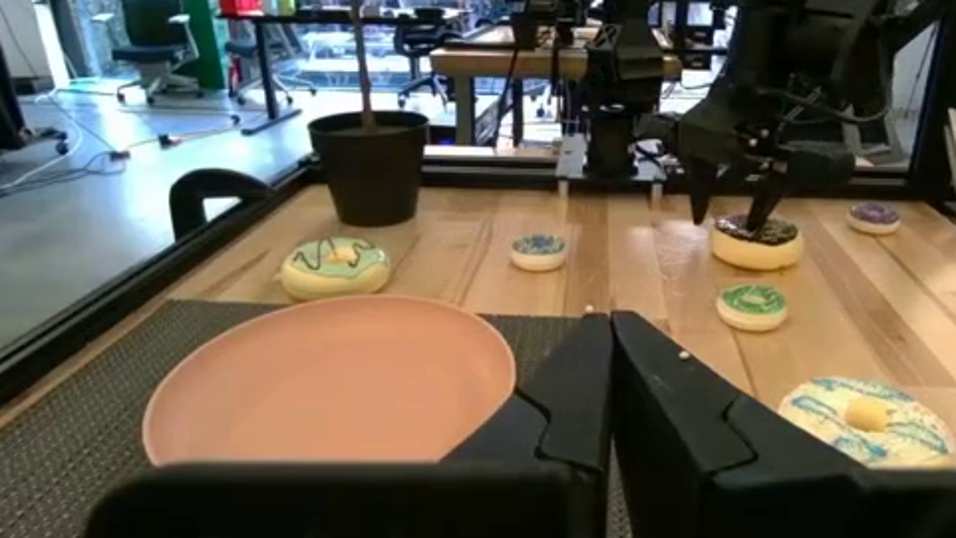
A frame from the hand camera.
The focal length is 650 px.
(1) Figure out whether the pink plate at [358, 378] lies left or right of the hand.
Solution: left
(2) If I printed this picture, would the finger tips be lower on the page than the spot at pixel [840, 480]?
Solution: no
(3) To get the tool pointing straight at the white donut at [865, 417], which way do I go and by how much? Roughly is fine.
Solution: right 15 centimeters and down 15 centimeters
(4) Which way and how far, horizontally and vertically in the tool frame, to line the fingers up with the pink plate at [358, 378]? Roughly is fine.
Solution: left 13 centimeters and down 16 centimeters
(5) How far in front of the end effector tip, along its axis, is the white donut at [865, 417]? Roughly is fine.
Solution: roughly 18 centimeters
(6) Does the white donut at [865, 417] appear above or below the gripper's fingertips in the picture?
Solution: below
